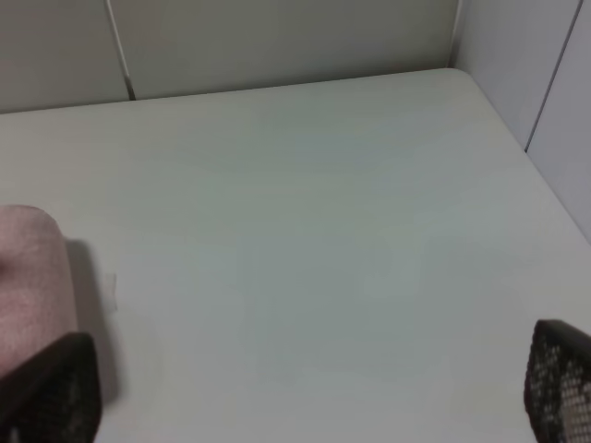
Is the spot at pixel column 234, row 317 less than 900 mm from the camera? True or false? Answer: True
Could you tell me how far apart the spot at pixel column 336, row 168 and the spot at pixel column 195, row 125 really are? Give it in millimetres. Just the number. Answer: 171
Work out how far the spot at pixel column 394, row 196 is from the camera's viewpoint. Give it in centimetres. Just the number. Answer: 54.1
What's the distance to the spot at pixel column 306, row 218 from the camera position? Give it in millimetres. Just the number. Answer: 522
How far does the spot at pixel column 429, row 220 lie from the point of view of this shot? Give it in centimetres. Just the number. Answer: 51.9
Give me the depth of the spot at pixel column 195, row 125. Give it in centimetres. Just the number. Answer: 62.7
